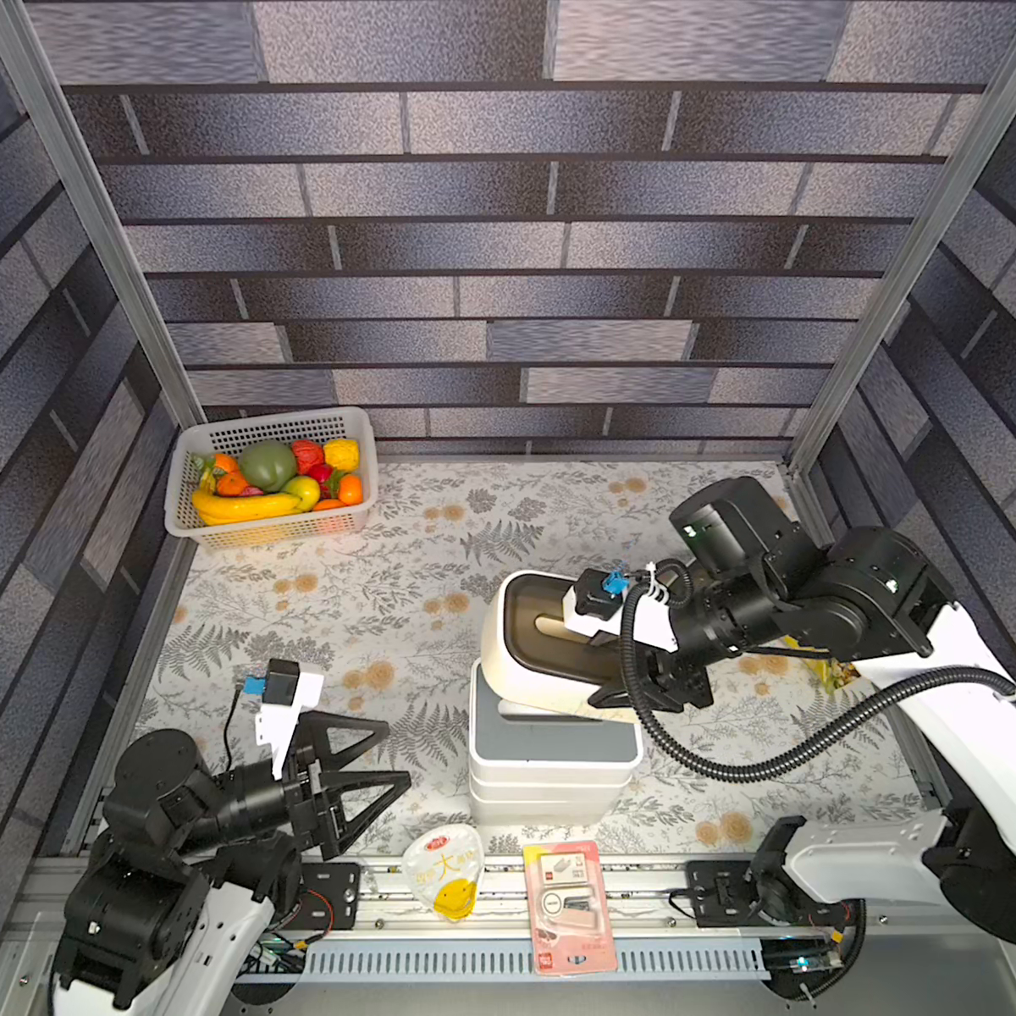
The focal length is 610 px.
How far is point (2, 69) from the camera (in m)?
0.725
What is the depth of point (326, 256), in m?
0.958
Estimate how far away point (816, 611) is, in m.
0.396
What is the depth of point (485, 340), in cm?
107.7
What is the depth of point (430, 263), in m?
0.966
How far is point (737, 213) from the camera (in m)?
0.913
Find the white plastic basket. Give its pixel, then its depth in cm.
(267, 477), 109.1 cm
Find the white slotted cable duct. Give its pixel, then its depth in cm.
(460, 960), 72.1 cm
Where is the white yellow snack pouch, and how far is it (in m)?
(443, 864), 0.698 m
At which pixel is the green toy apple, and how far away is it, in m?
(306, 488), 1.073 m
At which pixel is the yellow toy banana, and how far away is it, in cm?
(210, 508), 105.6 cm
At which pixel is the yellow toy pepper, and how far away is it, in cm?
(342, 454), 116.8 cm
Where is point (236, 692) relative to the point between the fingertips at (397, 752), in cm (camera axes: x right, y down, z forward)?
-13.0, -7.2, -5.3
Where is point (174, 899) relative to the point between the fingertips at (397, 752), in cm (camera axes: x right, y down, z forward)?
-15.1, 6.4, -11.8
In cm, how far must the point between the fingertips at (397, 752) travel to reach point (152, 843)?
20.7
